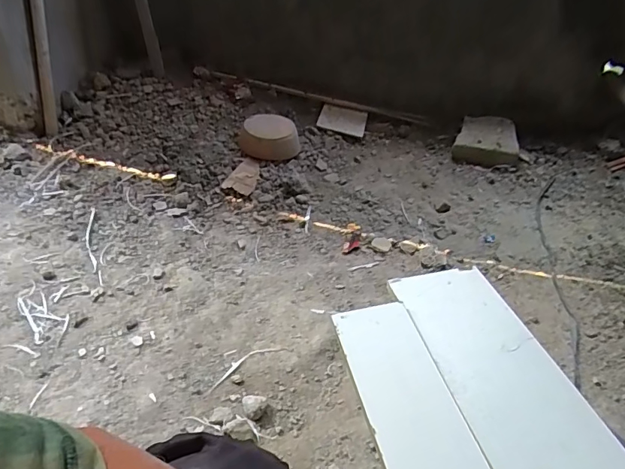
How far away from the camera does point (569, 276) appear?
1.156 m

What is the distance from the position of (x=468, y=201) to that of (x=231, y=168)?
0.709m

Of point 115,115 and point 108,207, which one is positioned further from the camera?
point 115,115

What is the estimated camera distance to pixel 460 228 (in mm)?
1284

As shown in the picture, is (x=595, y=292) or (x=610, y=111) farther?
(x=610, y=111)

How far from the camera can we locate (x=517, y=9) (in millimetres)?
1525

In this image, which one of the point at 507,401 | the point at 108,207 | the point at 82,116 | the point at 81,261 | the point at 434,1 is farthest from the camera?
the point at 434,1

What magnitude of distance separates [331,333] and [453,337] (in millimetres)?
437

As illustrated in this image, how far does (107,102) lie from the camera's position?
56.37 inches

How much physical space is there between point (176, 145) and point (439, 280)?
96.5 centimetres

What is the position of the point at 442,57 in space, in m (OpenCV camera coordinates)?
(0.464, -0.634, 1.647)

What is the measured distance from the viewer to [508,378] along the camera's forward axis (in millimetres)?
520

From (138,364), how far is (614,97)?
167.2 centimetres

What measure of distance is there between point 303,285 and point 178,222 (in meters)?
0.370

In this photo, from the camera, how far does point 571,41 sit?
1.531 meters

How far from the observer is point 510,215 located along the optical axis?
1349 millimetres

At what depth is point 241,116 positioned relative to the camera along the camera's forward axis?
4.932ft

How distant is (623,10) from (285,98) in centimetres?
110.4

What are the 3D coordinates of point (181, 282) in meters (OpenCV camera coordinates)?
(-0.295, 0.107, 1.035)

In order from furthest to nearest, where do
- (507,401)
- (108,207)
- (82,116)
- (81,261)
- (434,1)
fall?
(434,1)
(82,116)
(108,207)
(81,261)
(507,401)

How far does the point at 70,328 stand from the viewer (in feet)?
3.082

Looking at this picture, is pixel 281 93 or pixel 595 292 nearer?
pixel 595 292

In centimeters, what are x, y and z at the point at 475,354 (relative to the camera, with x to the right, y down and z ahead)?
(19.4, 14.3, 54.9)
